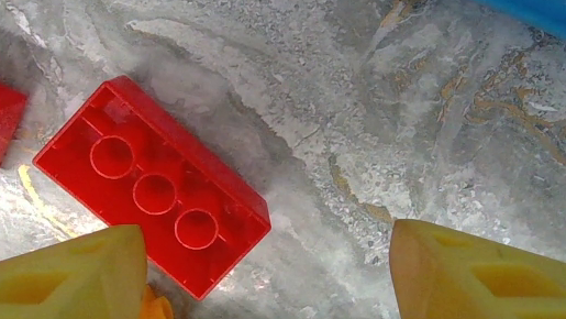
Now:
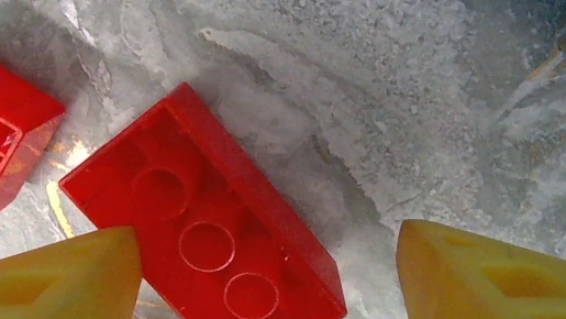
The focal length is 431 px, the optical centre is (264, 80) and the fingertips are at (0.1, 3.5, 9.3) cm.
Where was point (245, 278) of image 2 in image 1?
[190, 215]
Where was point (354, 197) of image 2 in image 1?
[269, 138]
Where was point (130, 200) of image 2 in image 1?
[90, 166]
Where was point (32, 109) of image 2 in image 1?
out of view
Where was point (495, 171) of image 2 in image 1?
[372, 100]
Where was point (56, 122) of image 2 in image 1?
[21, 112]
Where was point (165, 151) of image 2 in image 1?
[113, 123]
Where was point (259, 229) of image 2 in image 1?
[196, 175]
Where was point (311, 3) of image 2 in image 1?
out of view
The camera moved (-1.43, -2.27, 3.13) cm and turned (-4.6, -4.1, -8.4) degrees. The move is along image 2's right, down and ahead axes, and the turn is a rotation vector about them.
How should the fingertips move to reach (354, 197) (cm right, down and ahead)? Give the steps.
Same point in image 1: (269, 138)
Lens distortion: small
Corrected for the turn = (269, 138) rotated by (4.6, 4.1, 8.4) degrees = (294, 106)
Parallax in y = 106 - 197 = -91 px
Pixels from centre = 106 - 80 = 26 px
Depth = (focal length · move down - pixels from centre · move ahead) / parallax = (431 · (-2.27) - 26 · 3.13) / (-91) = (-978.37 - 81.38) / (-91) = -1059.75 / (-91) = 11.6 cm
Right of the camera = (x - centre x) · depth / focal length = (354 - 264) · 11.6 / 431 = 2.4 cm
Down from the camera = (y - centre y) · depth / focal length = (197 - 80) · 11.6 / 431 = 3.1 cm
From the fingertips = (right, down, depth) - fingertips = (2.4, 3.1, 11.6) - (0.1, 3.5, 9.3) = (2.3, -0.4, 2.3) cm
Between the fingers? no
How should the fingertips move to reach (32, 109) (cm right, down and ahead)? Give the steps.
Same point in image 1: out of view, so can't triangulate
Estimated depth ≈ 9.8 cm
Right of the camera = (x - centre x) · depth / focal length = (32 - 264) · 9.8 / 431 = -5.3 cm
Down from the camera = (y - centre y) · depth / focal length = (109 - 80) · 9.8 / 431 = 0.7 cm
From the fingertips = (right, down, depth) - fingertips = (-5.3, 0.7, 9.8) - (0.1, 3.5, 9.3) = (-5.4, -2.8, 0.5) cm
Between the fingers? no
